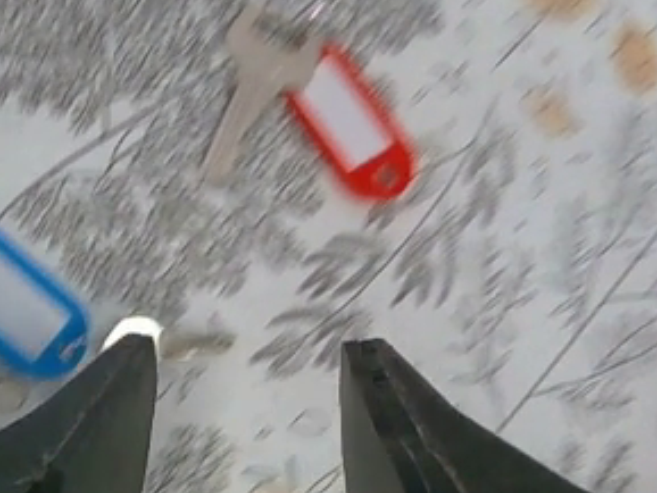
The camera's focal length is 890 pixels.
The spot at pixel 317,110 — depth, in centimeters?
The spot at pixel 317,110 sits about 23.4 centimeters away.
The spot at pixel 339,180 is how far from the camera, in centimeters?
Roughly 23.4 centimeters from the viewpoint.
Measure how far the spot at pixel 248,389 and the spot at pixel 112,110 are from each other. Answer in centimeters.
They're about 7.5 centimeters apart.
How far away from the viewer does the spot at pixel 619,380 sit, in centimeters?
It's roughly 25.7 centimeters from the lens.
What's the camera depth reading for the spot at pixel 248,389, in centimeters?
About 20.9 centimeters.
